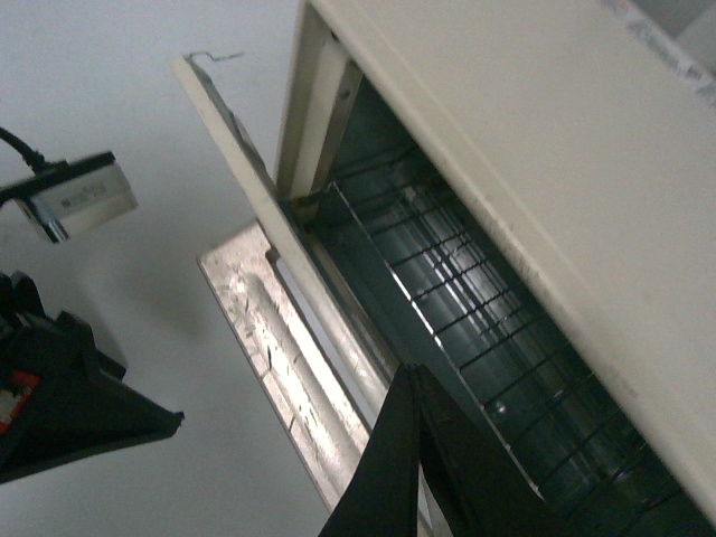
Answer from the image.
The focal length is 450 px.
the spot at pixel 131,441 distance from viewpoint (cm):
19
rack position in the image:
470,303
